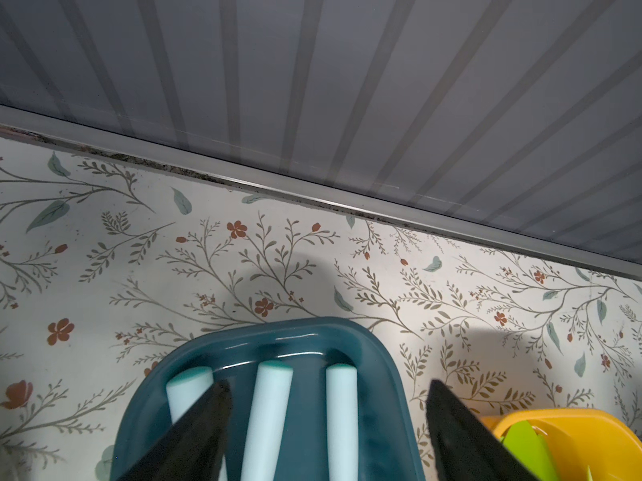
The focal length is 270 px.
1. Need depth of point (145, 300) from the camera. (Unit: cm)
22.2 cm
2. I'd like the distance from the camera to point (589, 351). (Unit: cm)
30.8 cm
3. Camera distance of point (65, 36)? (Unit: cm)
21.5 cm
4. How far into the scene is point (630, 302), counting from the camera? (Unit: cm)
35.4 cm
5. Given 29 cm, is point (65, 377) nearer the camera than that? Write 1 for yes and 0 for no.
1
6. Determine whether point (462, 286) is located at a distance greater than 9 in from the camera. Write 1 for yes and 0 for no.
1
